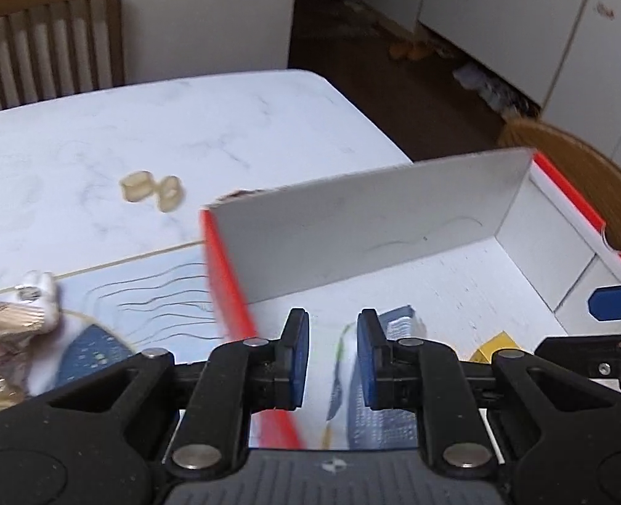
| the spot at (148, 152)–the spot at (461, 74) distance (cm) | 223.1 |
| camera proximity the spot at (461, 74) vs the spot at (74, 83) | spot at (74, 83) |
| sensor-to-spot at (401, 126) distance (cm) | 194.3 |
